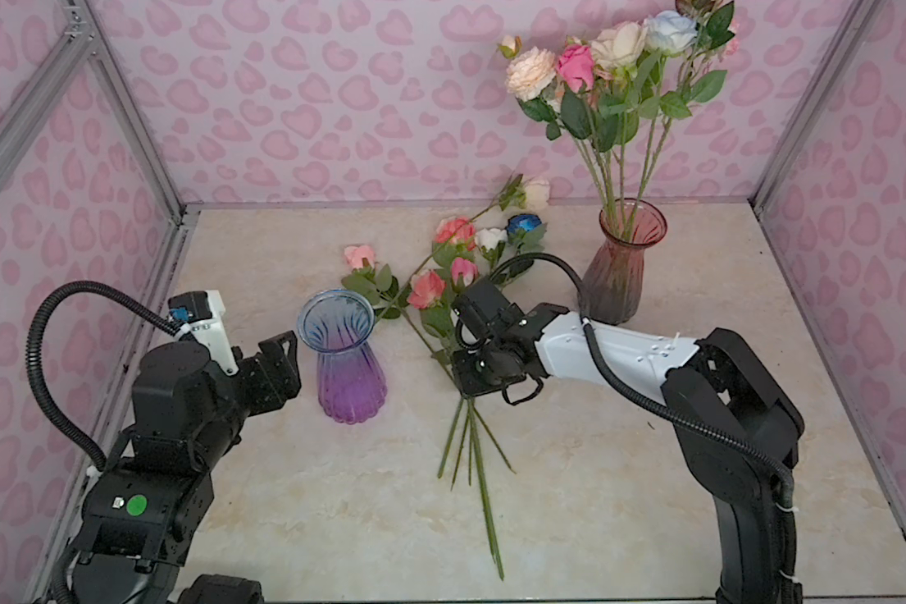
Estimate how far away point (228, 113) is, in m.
1.107
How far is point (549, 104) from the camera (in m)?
0.835
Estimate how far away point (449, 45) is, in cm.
101.5
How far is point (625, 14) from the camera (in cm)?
97.2
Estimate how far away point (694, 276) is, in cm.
111.4
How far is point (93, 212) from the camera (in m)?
1.010
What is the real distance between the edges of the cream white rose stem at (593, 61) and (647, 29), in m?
0.076
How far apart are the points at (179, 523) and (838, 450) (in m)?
0.933
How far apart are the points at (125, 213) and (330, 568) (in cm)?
70.6
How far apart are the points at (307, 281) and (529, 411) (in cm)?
45.8
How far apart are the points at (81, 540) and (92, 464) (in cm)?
7.0
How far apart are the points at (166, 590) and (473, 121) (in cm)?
87.0
